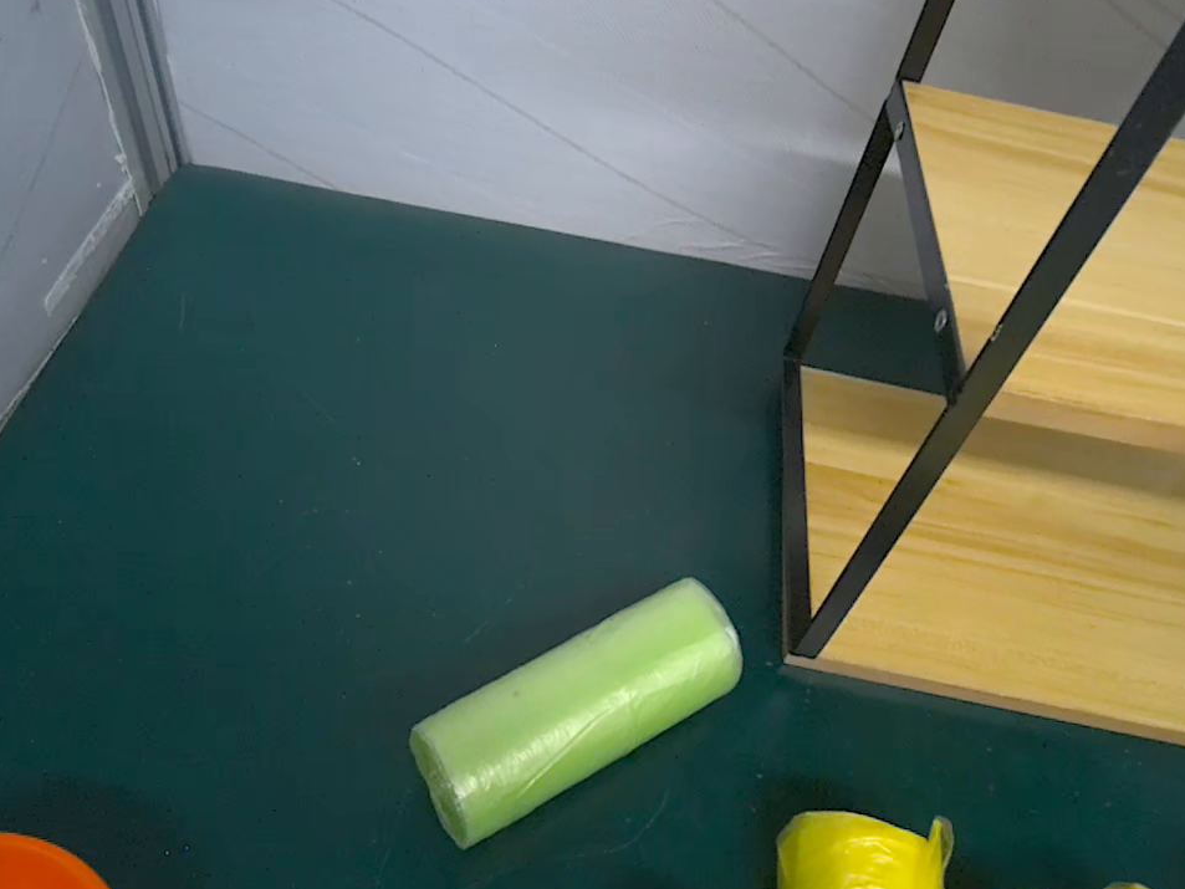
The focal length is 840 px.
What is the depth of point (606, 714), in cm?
33.1
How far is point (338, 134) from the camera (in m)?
0.573
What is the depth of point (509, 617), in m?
0.396
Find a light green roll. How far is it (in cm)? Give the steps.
Position in the image: (643, 669)
Endpoints: (430, 793), (729, 622)
Apparent size = √((729 − 430)² + (793 − 622)²) = 344 px
Real size ≈ 13.8 cm
Distance from the camera = focal length × real size ÷ apparent size = 840 × 13.8 ÷ 344 = 33.7 cm
